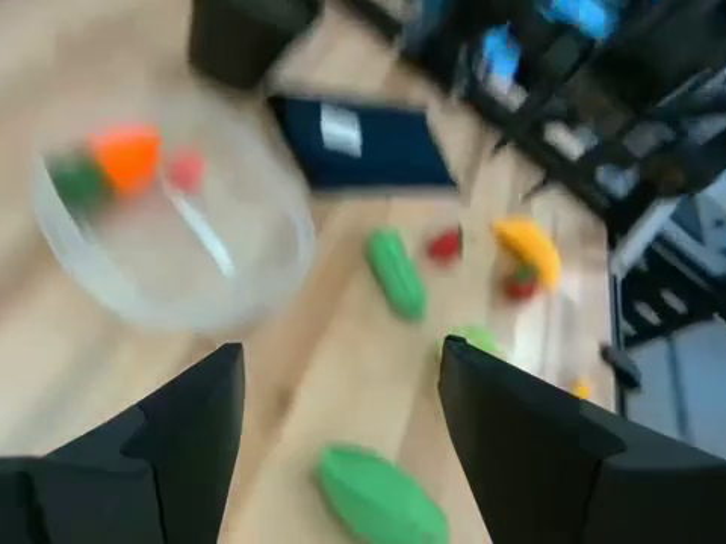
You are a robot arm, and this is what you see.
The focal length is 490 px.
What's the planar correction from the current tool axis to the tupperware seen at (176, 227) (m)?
0.099 left / 0.035 down
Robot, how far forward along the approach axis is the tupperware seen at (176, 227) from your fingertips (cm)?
26.1
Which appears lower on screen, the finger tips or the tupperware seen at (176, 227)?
the finger tips
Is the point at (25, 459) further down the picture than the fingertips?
yes
